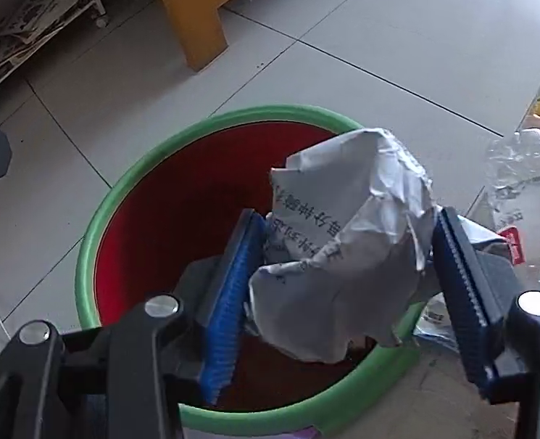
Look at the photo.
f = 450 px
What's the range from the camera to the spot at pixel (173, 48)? The depth is 1163 millimetres.
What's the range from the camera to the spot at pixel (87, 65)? The depth is 1218 millimetres.
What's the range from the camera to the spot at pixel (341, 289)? The depth is 102 millimetres.
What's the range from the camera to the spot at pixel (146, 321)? The depth is 79 millimetres.
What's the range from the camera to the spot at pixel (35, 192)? The depth is 1015 millimetres.
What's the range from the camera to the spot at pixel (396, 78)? The depth is 950 millimetres.
